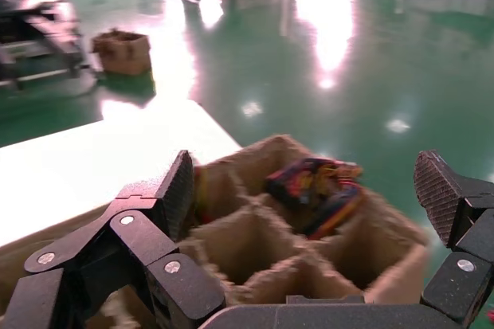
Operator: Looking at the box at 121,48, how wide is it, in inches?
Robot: 17.3 inches.
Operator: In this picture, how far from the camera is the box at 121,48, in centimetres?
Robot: 273.3 centimetres.
